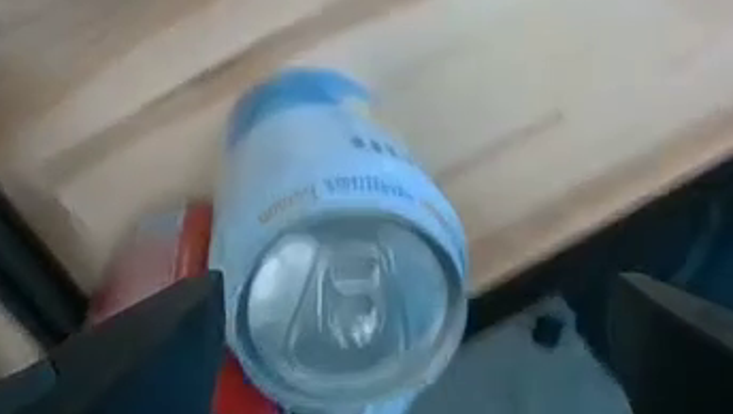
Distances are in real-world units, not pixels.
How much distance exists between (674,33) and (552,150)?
0.218 ft

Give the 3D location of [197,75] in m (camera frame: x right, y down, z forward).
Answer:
(-0.063, -0.049, 0.253)

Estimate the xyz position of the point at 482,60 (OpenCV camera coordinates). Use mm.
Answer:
(45, -57, 269)

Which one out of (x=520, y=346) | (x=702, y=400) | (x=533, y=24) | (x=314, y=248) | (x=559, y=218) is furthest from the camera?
(x=520, y=346)

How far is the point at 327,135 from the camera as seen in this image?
0.584 ft

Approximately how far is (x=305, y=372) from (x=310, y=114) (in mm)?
79

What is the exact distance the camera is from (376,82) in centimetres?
26.6

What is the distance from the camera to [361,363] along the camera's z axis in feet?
0.501

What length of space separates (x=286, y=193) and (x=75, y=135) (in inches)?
5.49

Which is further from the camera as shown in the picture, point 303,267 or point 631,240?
point 631,240

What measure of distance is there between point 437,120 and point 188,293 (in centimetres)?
19.7

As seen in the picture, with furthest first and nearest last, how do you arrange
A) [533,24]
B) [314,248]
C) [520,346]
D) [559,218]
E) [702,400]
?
[520,346] → [559,218] → [533,24] → [314,248] → [702,400]

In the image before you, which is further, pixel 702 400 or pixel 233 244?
pixel 233 244

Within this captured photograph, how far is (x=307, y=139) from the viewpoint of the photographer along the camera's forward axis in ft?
0.584

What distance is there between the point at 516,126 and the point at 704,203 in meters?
0.100

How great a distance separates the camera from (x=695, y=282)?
1.073 ft

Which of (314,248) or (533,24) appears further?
(533,24)

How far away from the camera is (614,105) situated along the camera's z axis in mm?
286

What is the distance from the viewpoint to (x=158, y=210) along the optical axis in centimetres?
27.3

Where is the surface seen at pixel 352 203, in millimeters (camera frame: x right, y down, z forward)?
(-3, -1, 144)

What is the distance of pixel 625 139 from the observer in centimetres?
29.3

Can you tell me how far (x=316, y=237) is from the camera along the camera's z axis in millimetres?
146

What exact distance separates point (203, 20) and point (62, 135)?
6.9 cm
